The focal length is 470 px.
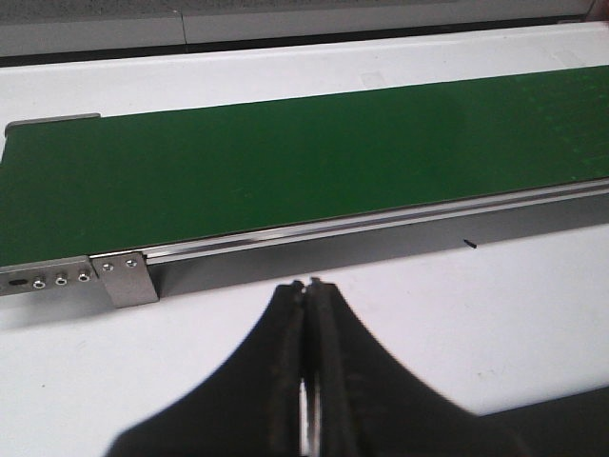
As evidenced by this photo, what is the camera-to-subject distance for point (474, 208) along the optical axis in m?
0.382

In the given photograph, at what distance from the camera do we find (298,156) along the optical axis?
398 mm

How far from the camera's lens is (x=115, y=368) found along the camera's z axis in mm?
345

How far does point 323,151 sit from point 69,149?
0.693 feet

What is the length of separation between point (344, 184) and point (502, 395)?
7.75 inches

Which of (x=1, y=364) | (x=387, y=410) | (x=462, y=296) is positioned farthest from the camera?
(x=462, y=296)

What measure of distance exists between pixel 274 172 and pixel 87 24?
0.340 m

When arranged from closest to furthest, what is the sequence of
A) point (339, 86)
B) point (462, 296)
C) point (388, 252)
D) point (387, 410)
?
point (387, 410) → point (462, 296) → point (388, 252) → point (339, 86)

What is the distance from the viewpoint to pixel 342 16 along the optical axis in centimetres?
61.6

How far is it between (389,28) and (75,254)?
1.664 feet

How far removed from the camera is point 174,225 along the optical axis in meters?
0.346

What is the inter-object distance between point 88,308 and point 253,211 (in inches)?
6.09

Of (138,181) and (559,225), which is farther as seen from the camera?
(559,225)

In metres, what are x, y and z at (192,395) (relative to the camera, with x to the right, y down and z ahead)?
(-0.017, 0.028, 0.069)

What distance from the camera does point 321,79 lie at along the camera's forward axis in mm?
585

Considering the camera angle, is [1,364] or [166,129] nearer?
[1,364]

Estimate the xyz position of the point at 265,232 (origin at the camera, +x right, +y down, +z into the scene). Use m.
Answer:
(-0.030, 0.019, 0.349)

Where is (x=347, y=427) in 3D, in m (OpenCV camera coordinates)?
(0.006, 0.031, 0.065)

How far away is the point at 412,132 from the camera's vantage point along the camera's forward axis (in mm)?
422

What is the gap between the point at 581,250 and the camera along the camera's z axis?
0.433m

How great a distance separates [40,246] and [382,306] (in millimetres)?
261

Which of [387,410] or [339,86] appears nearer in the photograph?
[387,410]

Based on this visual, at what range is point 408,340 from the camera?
37.0 cm
